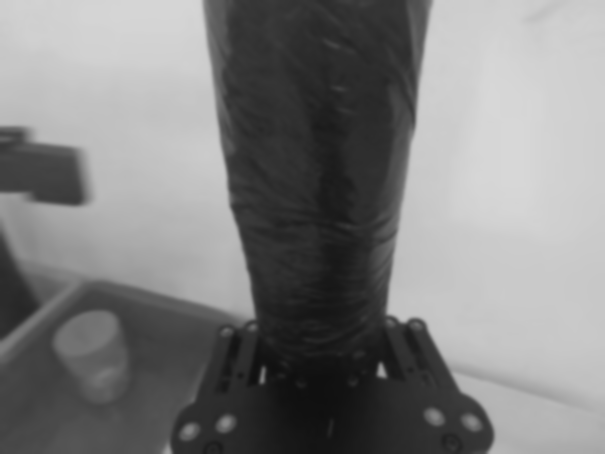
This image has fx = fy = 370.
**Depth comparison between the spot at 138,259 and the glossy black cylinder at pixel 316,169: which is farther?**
The spot at 138,259 is further.

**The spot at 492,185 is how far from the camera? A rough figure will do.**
The depth is 24 cm.

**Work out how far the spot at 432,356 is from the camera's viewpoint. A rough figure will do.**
13 cm.

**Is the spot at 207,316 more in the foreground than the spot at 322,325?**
Nope

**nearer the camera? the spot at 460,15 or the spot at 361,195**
Looks like the spot at 361,195.

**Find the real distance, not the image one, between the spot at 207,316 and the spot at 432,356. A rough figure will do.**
Around 28 cm.

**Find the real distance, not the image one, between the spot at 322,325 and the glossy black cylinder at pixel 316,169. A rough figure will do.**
That's roughly 5 cm.

